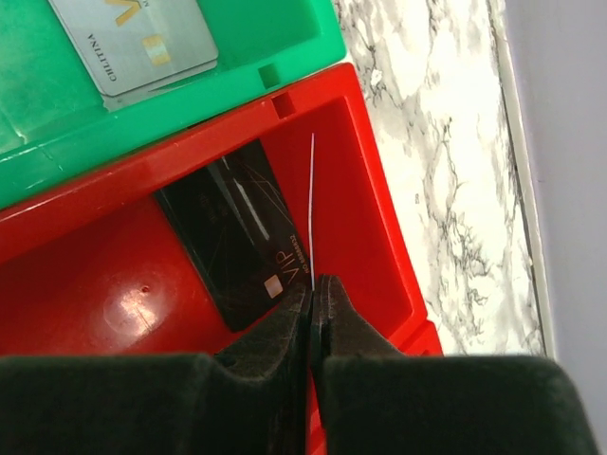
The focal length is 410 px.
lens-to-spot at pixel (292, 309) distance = 4.1 inches
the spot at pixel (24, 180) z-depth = 3.7 inches
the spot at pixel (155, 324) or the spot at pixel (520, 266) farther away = the spot at pixel (520, 266)
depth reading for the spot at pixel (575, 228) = 15.8 inches
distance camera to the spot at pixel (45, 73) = 6.3 inches
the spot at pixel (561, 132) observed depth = 14.4 inches
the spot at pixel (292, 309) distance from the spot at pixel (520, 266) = 14.6 inches
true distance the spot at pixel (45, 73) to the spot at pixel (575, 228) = 17.7 inches
